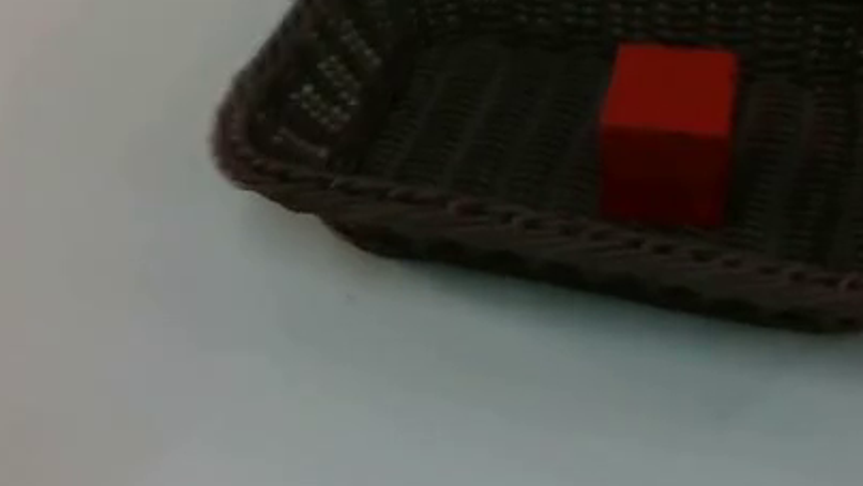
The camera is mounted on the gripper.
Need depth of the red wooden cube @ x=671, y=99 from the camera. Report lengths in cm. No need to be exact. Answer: 50cm
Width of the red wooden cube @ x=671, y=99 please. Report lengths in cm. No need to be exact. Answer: 5cm
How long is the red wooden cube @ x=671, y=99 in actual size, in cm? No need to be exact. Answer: 7cm
